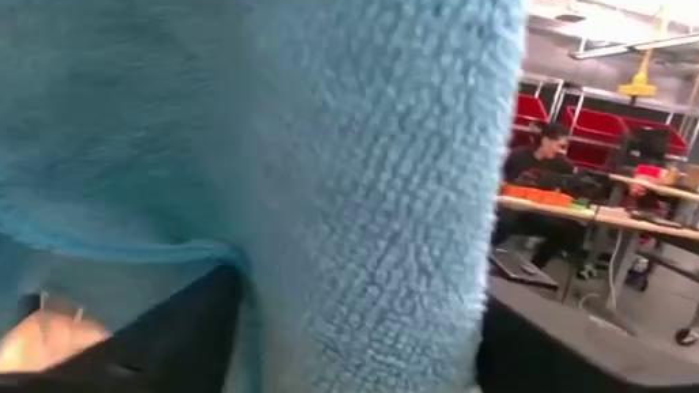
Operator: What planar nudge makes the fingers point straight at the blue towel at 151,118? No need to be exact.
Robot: The lateral and vertical move bringing the gripper in line with the blue towel at 151,118 is 50mm to the left and 37mm up.
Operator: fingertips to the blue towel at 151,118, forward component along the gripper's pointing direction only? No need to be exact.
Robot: Along where the gripper points, the separation between its tips and the blue towel at 151,118 is 18mm.
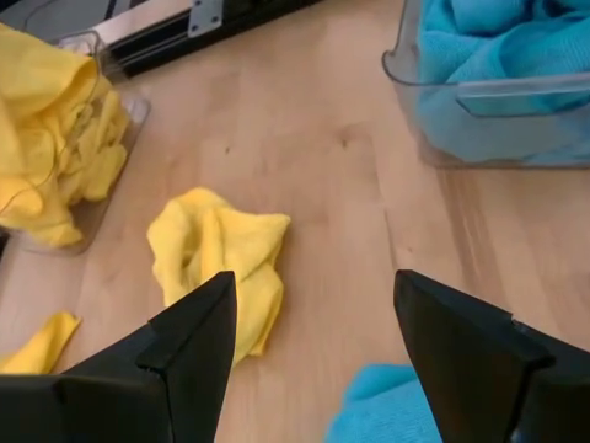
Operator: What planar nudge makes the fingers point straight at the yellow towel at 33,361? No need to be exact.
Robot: The lateral and vertical move bringing the gripper in line with the yellow towel at 33,361 is 246mm to the left and 197mm down.
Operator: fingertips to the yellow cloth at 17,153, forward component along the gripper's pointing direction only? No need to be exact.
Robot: Along where the gripper points, the separation between its tips and the yellow cloth at 17,153 is 293mm.
